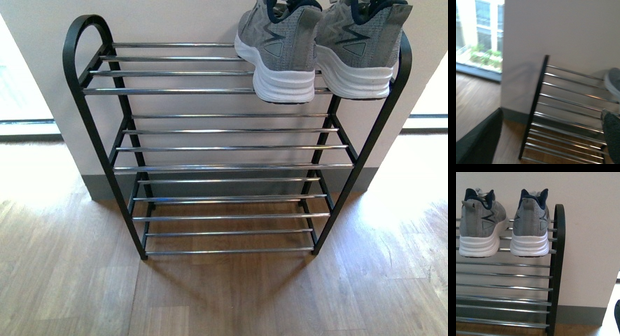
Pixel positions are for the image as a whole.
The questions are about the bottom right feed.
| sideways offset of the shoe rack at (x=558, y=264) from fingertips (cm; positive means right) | 8.1 |
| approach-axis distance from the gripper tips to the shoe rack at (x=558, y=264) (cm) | 30.4 |
